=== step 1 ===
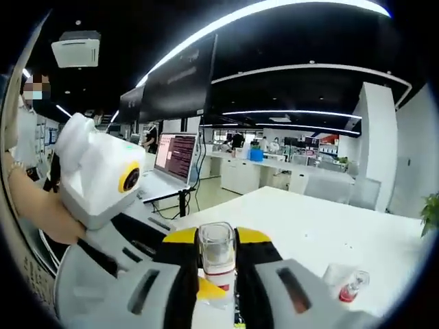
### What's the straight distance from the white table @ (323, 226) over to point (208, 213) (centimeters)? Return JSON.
{"value_cm": 57.4}

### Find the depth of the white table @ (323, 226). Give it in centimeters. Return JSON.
{"value_cm": 51.0}

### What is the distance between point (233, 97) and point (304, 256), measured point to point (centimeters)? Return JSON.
{"value_cm": 456.4}

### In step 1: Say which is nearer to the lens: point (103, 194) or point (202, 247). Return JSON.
{"value": "point (103, 194)"}

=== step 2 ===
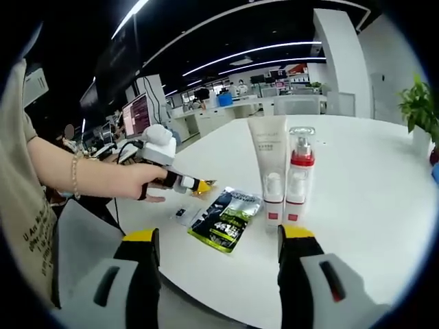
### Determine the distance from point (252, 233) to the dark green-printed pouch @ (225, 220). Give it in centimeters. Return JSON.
{"value_cm": 6.3}

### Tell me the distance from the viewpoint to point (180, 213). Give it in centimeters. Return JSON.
{"value_cm": 33.3}

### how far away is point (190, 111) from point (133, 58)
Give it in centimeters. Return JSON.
{"value_cm": 335.1}

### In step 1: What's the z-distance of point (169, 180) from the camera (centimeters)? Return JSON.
{"value_cm": 67.1}

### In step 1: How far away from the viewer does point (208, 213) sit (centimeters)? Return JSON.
{"value_cm": 66.3}

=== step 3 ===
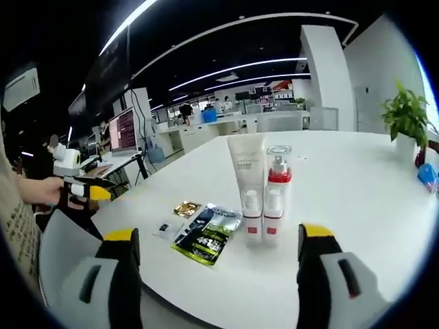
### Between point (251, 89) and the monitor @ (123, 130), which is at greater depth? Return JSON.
{"value": "point (251, 89)"}

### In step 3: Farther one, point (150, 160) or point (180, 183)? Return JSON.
{"value": "point (150, 160)"}

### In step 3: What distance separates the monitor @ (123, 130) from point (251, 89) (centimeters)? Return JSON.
{"value_cm": 536.8}

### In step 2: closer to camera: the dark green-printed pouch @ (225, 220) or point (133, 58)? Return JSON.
{"value": "dark green-printed pouch @ (225, 220)"}

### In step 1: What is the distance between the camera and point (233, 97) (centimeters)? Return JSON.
{"value_cm": 420.2}

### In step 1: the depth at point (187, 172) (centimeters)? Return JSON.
{"value_cm": 61.2}

